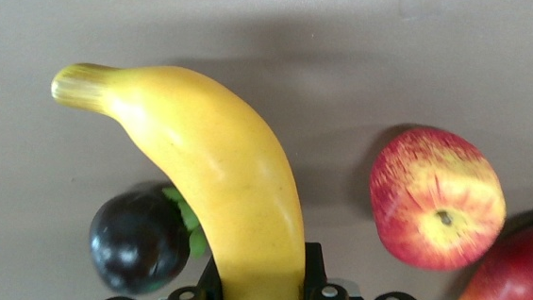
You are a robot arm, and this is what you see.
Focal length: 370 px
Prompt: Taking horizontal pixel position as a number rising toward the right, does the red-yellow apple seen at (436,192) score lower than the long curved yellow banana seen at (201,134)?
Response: no

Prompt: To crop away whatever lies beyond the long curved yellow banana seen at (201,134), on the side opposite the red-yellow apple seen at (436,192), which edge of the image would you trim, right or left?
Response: left

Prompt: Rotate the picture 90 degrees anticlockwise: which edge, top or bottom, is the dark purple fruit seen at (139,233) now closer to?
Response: bottom

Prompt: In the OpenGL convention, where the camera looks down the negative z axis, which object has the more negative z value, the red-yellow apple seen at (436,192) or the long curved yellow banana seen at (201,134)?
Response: the red-yellow apple

